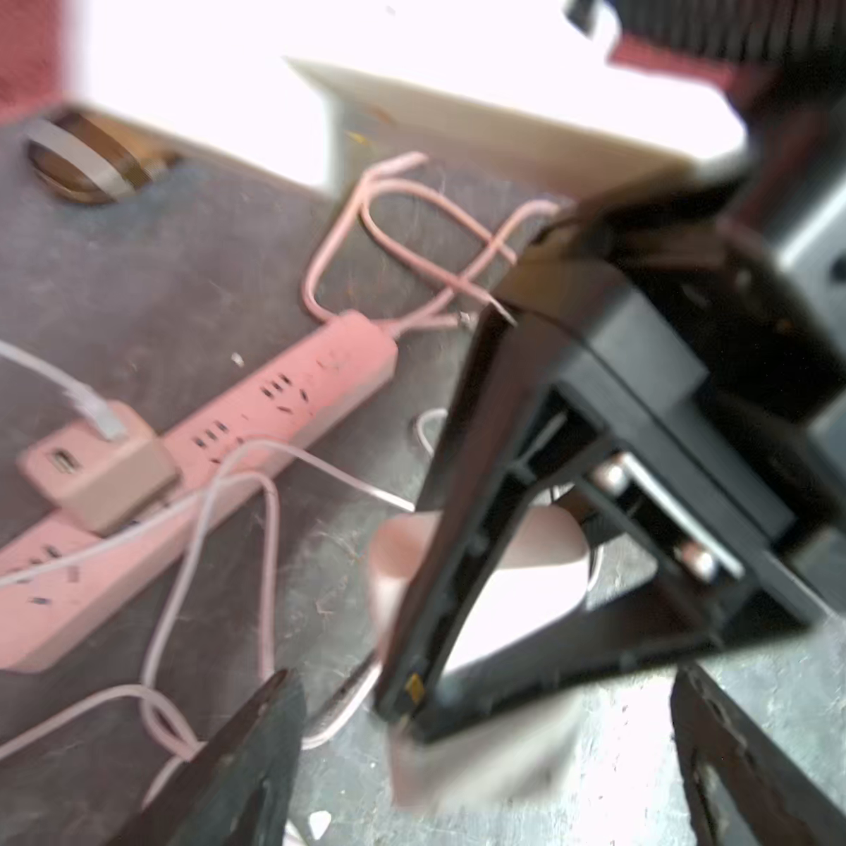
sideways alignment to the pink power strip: left 7 inches
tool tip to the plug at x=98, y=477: 7 inches
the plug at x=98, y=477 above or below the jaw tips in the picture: above
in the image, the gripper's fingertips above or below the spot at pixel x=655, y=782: above
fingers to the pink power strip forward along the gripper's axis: 3 inches
